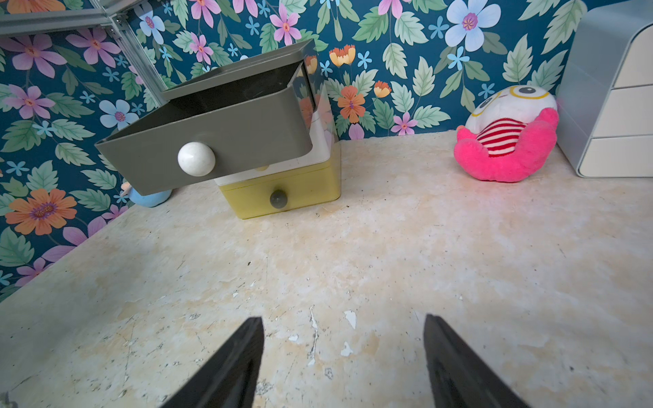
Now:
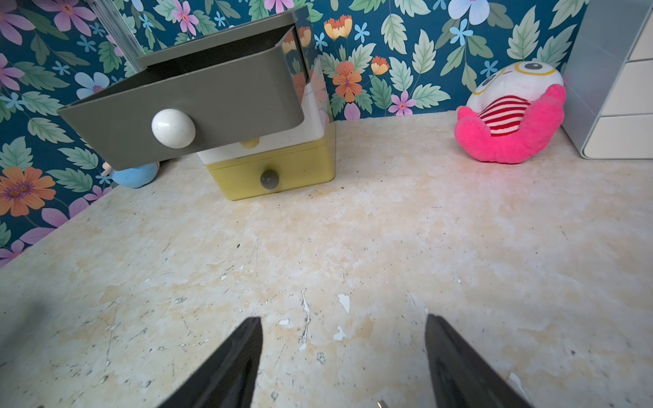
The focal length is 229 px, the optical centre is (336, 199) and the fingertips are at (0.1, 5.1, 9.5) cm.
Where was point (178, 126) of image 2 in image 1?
[201, 158]
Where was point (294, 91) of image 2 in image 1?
[304, 123]
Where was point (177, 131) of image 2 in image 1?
[200, 161]
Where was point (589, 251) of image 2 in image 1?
[586, 268]
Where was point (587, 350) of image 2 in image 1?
[585, 366]
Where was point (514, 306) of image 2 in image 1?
[513, 322]
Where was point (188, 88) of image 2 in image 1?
[211, 124]
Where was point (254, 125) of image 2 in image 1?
[267, 155]
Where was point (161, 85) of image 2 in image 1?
[187, 122]
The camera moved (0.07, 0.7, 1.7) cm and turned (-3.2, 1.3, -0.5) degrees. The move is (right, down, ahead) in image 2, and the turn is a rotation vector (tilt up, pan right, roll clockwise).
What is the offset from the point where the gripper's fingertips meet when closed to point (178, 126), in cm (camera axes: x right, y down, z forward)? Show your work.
In image 1: (201, 158)
Lens distortion: small, but non-square pixels can throw off triangulation
Depth by eye ≈ 18.1 cm
Right of the camera ≈ -12.6 cm
Down from the camera ≈ -5.4 cm
From the fingertips = (right, down, depth) - fingertips = (-12.6, -5.4, 18.1) - (0.1, 5.1, 9.5) = (-12.7, -10.5, 8.6) cm
If I closed now, would that point be between the fingertips? no
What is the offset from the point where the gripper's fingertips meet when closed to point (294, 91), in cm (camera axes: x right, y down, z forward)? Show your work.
In image 1: (304, 123)
Lens distortion: small, but non-square pixels can throw off triangulation
Depth by eye ≈ 19.4 cm
Right of the camera ≈ -3.6 cm
Down from the camera ≈ -8.5 cm
From the fingertips = (right, down, depth) - fingertips = (-3.6, -8.5, 19.4) - (0.1, 5.1, 9.5) = (-3.7, -13.6, 9.9) cm
If I closed now, would that point be between the fingertips? no
